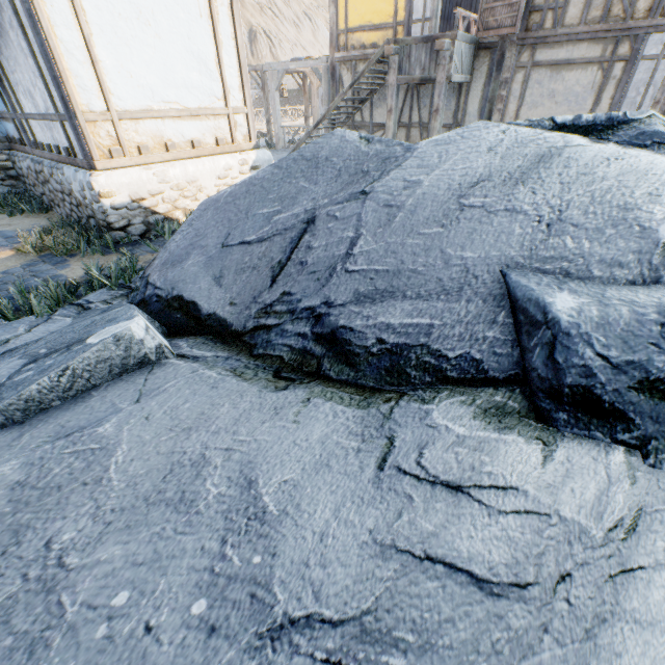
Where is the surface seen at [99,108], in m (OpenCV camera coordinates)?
(-3.27, -3.14, 4.66)

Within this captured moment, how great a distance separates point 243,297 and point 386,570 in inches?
83.2

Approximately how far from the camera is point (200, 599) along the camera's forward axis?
1.37m

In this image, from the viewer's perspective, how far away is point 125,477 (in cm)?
172

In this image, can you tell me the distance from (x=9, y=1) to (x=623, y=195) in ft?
23.0

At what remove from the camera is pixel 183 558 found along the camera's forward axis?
1.47 meters

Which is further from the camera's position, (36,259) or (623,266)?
(36,259)

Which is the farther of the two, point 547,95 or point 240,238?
point 547,95

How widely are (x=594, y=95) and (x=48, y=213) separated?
42.8 ft

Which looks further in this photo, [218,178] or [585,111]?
[585,111]

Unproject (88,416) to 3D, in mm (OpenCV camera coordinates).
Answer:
(-1415, 486, 1931)

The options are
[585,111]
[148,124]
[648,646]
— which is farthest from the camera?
[585,111]

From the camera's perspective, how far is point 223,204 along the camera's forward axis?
3.14m

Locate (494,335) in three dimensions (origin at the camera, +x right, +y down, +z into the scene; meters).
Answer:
(1.03, 0.02, 2.12)

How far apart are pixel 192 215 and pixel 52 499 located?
2.58 meters

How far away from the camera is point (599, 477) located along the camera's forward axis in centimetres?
171

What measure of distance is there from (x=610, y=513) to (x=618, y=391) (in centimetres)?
64

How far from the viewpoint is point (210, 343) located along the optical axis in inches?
106

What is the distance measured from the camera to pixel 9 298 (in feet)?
12.5

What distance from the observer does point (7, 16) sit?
4469 millimetres

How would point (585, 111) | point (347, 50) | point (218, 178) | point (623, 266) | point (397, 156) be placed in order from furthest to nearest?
point (347, 50) → point (585, 111) → point (218, 178) → point (397, 156) → point (623, 266)

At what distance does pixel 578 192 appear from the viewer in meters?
2.26

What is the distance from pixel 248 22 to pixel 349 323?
304 ft
